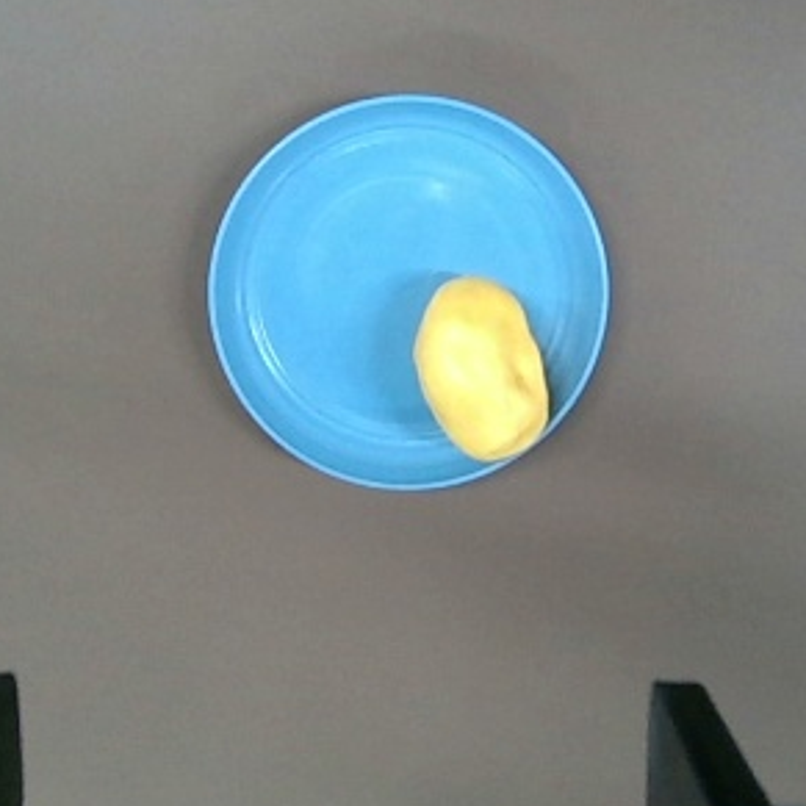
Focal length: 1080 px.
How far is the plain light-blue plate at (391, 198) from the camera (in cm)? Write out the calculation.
Real size ~ 20.0 cm
Edges: (250, 408), (567, 171)
Size in pixels = sqrt((567 - 250)**2 + (408 - 171)**2) = 396 px
Depth = focal length * real size / size in pixels = 1080 * 20.0 / 396 = 54.5 cm
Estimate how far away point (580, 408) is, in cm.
56.6
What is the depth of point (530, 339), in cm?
53.1
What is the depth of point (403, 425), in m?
0.559
